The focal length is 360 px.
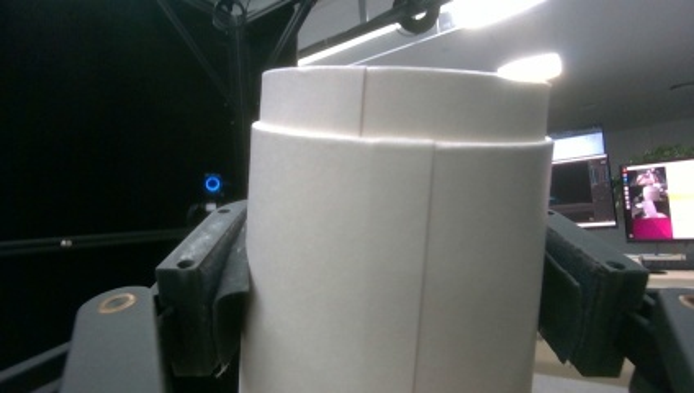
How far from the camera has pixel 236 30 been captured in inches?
65.52

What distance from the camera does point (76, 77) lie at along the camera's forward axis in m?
1.172

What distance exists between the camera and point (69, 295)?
3.771 feet

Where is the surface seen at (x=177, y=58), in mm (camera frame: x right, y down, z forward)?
(-705, -577, 1478)

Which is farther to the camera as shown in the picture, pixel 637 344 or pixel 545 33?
pixel 545 33

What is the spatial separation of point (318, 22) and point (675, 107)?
517.0 centimetres

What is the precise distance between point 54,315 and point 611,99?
614.0 cm

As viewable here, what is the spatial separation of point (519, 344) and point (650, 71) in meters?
5.722

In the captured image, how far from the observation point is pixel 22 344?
105.9 centimetres

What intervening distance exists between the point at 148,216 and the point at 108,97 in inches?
17.84

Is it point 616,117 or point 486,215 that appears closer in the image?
point 486,215

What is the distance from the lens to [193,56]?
1.539m

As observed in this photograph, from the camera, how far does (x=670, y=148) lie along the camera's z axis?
531.9 centimetres

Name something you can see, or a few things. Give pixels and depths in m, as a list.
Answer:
- cup (393, 246): 0.057 m

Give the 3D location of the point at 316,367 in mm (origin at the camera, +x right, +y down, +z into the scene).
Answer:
(-5, 30, 62)

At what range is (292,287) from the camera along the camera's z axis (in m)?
0.064

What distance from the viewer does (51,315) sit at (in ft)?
3.653

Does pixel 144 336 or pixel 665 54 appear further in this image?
pixel 665 54
